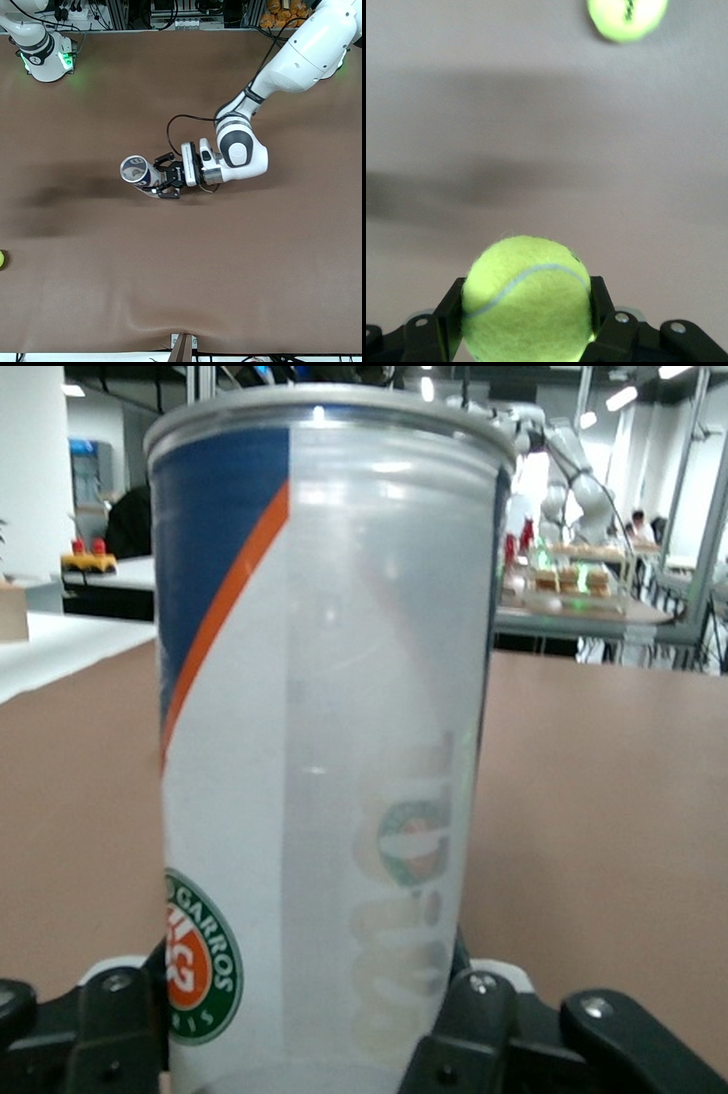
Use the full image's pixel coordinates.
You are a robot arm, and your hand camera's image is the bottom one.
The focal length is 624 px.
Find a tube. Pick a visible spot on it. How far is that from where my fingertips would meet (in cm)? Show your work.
Where the fingertips would meet: pixel (320, 950), depth ≈ 16.4 cm
Tube: pixel (324, 727), depth ≈ 9.6 cm
Forward = object depth − fingertip depth = 9.6 − 16.4 = -6.8 cm
Right of the fingertips ≈ 0.5 cm
Down from the fingertips ≈ -6.0 cm
Distance = √(forward² + right² + down²) = √((-6.8)² + 0.5² + (-6.0)²) = 9.1 cm
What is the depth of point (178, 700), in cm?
10.3
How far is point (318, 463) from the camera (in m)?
0.090
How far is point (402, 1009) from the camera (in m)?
0.107
